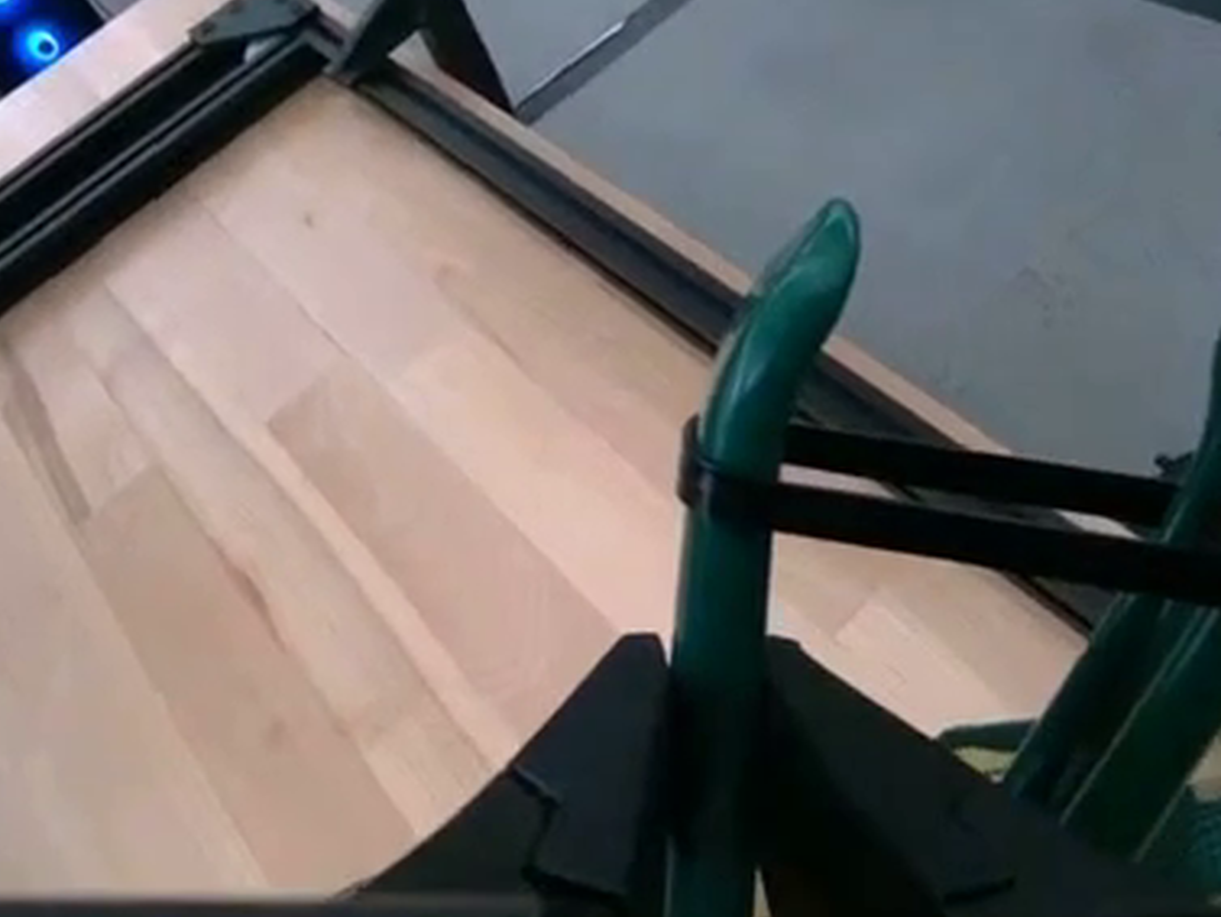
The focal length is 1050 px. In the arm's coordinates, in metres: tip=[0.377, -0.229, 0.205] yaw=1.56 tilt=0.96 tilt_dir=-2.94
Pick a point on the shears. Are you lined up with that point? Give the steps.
Shears: pixel (714, 691)
Spot straight below the gripper: (717, 686)
Gap right in the image ≈ 0.002 m
Gap up in the image ≈ -0.005 m
Image right, in the arm's axes = (cos(yaw), sin(yaw)) = (cos(1.56), sin(1.56)) = (0.011, 1.000)
Image up, in the arm's axes = (-sin(yaw), cos(yaw)) = (-1.000, 0.011)
Move = gap right × image right + gap up × image up = 0.002 × (0.011, 1.000) + (-0.005) × (-1.000, 0.011) = (0.005, 0.002) m
New position = tip + move = (0.377, -0.229) + (0.005, 0.002) = (0.382, -0.227) m
Length of the move = √(0.005² + 0.002²) = 0.005 m
Lined up (within 0.02 m)? 0.005 < 0.02, so yes
